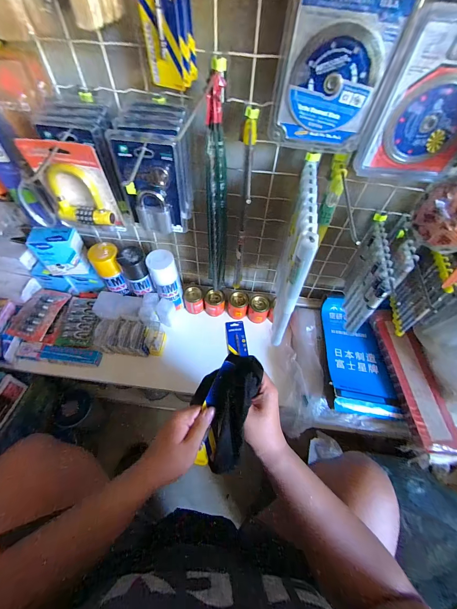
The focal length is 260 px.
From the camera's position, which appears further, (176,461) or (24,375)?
(24,375)

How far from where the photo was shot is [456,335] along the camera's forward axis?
0.527 metres

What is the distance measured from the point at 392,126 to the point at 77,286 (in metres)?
0.740

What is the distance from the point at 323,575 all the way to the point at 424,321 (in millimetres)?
495

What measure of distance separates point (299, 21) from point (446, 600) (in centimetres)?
98.1

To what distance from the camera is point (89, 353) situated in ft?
2.147

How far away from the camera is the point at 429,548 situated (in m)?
0.544

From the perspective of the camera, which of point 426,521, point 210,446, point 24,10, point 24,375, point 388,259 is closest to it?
point 24,10

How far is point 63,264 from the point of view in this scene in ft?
2.080

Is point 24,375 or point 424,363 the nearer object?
point 424,363

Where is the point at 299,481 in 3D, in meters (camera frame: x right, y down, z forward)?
(0.102, 0.254, 0.374)

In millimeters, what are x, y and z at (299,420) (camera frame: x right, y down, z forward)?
(161, 263, 592)

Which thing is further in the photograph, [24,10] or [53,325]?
[53,325]

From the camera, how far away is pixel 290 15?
0.286m

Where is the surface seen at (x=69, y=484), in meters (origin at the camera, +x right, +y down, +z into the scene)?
(-0.310, 0.351, 0.508)

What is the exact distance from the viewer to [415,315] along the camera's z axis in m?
0.502

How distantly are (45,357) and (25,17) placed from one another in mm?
621

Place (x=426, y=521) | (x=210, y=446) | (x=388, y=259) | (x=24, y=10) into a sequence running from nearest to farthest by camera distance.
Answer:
(x=24, y=10) → (x=210, y=446) → (x=388, y=259) → (x=426, y=521)

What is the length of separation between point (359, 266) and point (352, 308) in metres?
0.089

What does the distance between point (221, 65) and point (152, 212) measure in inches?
8.35

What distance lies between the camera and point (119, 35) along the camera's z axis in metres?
0.356

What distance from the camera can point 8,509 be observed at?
426mm

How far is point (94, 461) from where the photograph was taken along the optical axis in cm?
56.1
